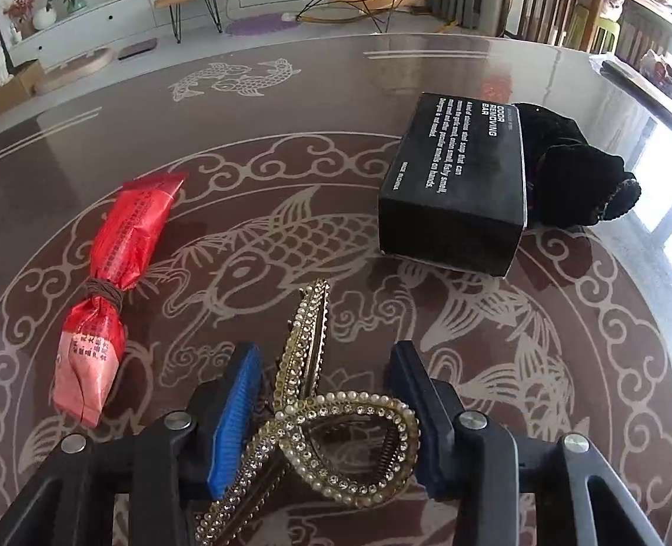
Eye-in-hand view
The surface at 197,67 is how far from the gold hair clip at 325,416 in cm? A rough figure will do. About 34 centimetres.
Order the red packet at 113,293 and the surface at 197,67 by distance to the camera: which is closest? the red packet at 113,293
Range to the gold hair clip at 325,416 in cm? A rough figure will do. It's about 9 centimetres away.
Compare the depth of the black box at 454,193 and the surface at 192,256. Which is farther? The surface at 192,256 is the farther one.
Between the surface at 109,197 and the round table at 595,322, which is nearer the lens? The round table at 595,322 is the nearer one.
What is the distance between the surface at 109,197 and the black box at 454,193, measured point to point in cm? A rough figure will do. It comes to 19 centimetres.
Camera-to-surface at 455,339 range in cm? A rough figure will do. Roughly 14 centimetres.
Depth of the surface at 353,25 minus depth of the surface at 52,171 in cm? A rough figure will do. The surface at 353,25 is 152 centimetres farther back.
